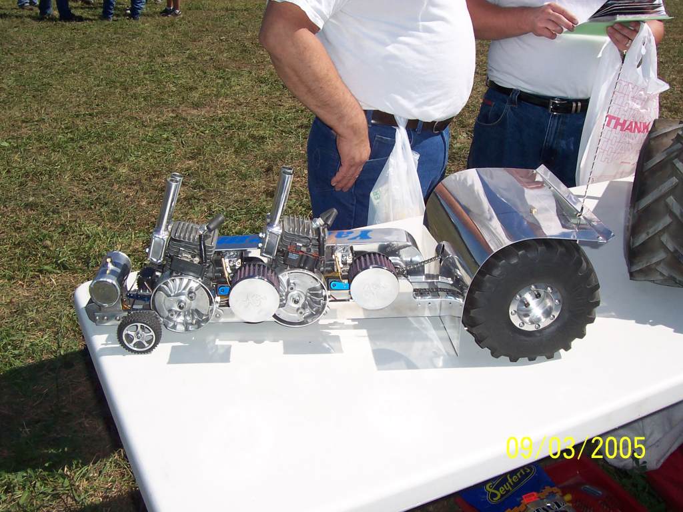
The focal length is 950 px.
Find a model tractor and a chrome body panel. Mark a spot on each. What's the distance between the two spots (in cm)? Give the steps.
Model tractor: pixel (373, 269), depth ≈ 191.7 cm
Chrome body panel: pixel (503, 215), depth ≈ 191.2 cm
Gap in the image plane ≈ 28.2 cm
Depth gap = 191.7 - 191.2 = 0.5 cm
Straight-line distance = √(gap in the image plane² + depth gap²) = √(28.2² + 0.5²) = 28.2 cm
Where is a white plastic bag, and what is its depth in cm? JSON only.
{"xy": [620, 111], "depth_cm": 243.7}
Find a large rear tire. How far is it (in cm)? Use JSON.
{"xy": [532, 299], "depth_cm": 192.8}
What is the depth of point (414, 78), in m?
2.290
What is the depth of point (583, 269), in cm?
187.5
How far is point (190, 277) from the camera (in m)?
1.889
